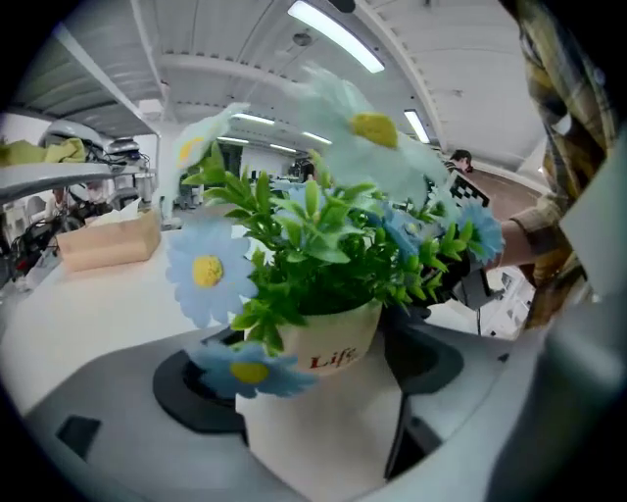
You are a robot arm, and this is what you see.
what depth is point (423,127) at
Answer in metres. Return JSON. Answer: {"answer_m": 2.0}
